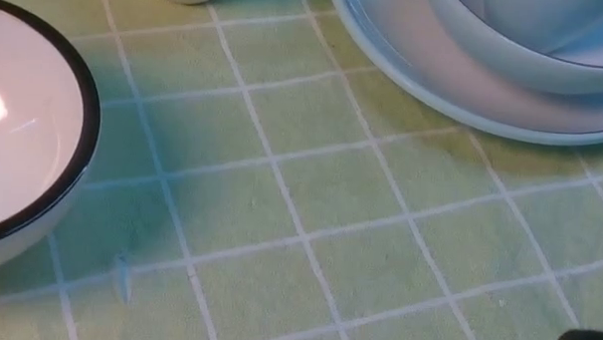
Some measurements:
Question: What's the distance from my viewpoint to point column 533, row 321?
Answer: 36.1 cm.

Question: How far do you reckon point column 69, row 68 is from point column 195, row 40?
Answer: 10.5 cm.

Question: What distance separates point column 195, row 40 from the camera?
Answer: 41.6 cm.

Question: Is point column 335, row 326 nearer to the camera than point column 358, row 121, or the other way round?
Answer: Point column 335, row 326.

